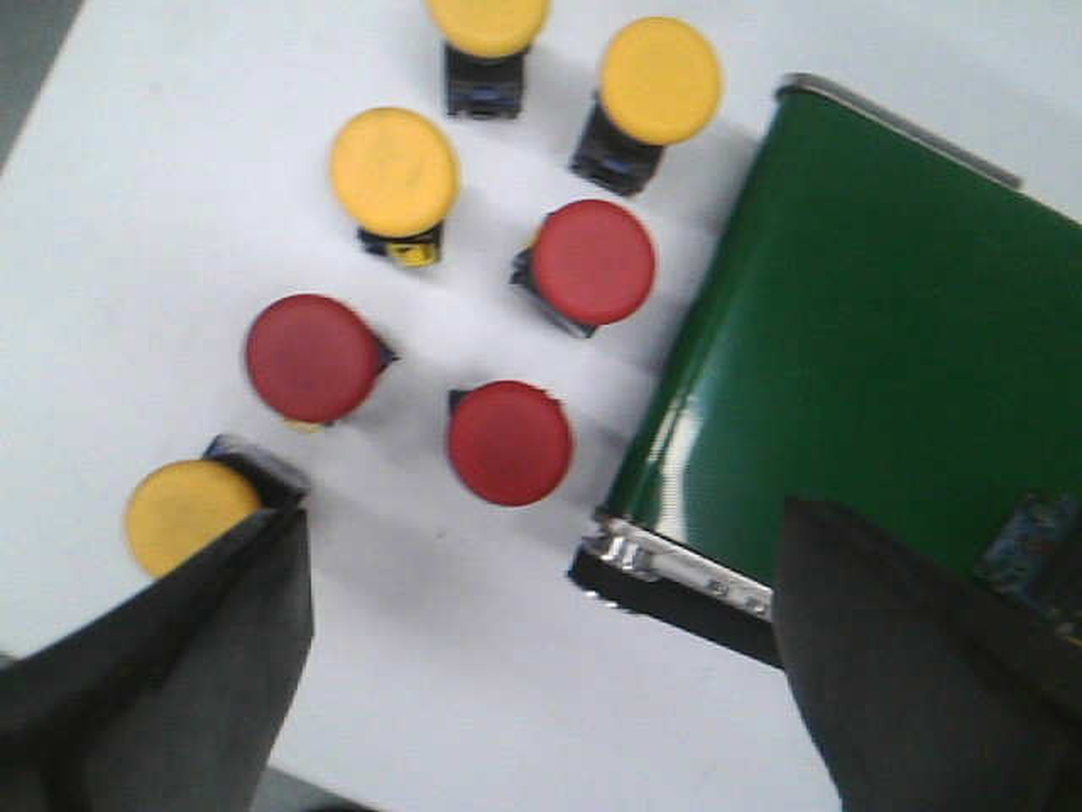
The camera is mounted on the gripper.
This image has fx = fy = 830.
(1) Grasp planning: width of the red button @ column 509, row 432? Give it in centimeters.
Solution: 3.7
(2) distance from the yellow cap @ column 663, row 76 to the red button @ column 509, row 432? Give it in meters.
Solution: 0.117
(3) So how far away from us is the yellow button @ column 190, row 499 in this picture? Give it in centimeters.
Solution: 23.9
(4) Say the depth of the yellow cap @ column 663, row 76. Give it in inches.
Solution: 9.9
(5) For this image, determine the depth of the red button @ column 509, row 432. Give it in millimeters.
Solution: 246
